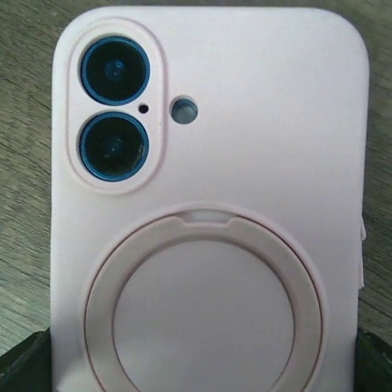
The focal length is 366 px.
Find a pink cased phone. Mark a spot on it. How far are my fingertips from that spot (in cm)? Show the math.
Where the fingertips would meet: pixel (211, 356), depth ≈ 9.5 cm
Pink cased phone: pixel (207, 187), depth ≈ 8.3 cm
Ahead = object depth - fingertip depth = 8.3 - 9.5 = -1.2 cm
Right of the fingertips ≈ -0.1 cm
Down from the fingertips ≈ -4.3 cm
Straight-line distance = √(ahead² + right² + down²) = √((-1.2)² + (-0.1)² + (-4.3)²) = 4.5 cm
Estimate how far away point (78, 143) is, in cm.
8.4
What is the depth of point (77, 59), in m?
0.09
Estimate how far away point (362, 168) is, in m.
0.08
